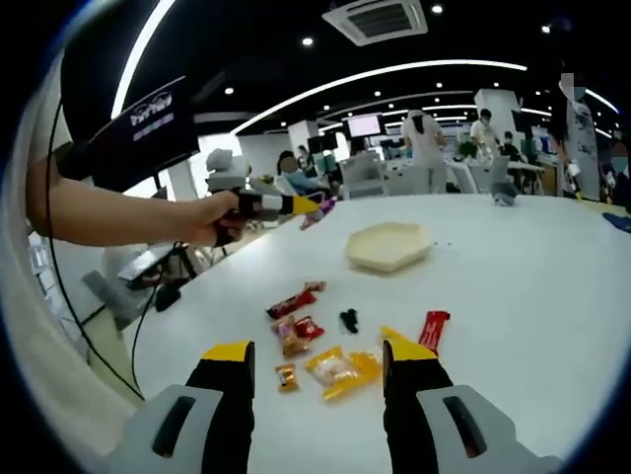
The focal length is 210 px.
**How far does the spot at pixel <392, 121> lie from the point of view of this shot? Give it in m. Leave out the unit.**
5.087

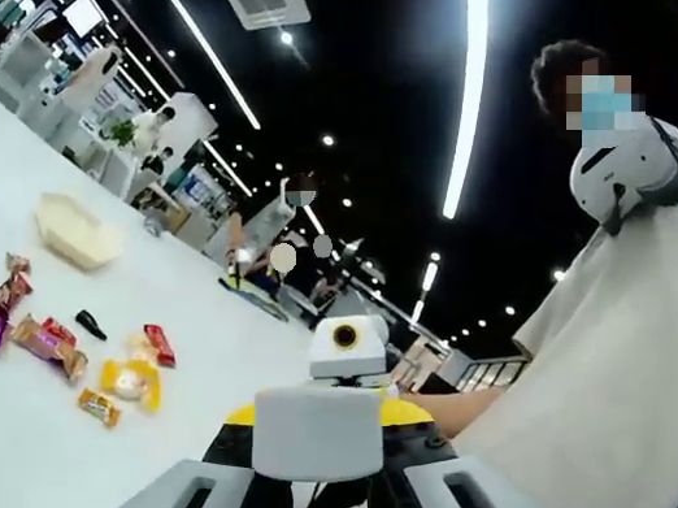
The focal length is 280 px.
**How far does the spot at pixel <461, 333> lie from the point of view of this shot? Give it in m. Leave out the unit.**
5.816

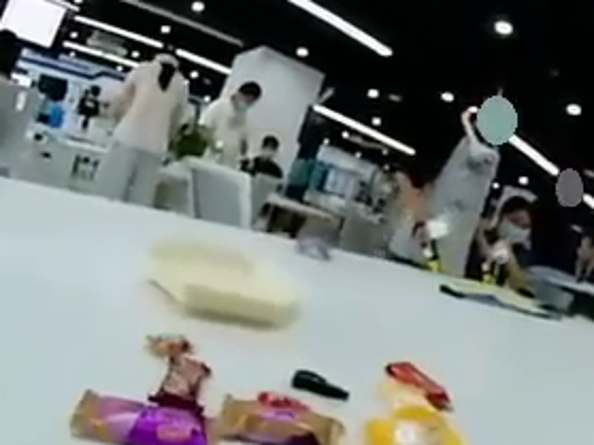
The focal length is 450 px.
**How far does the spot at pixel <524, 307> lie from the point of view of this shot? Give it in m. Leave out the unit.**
1.334

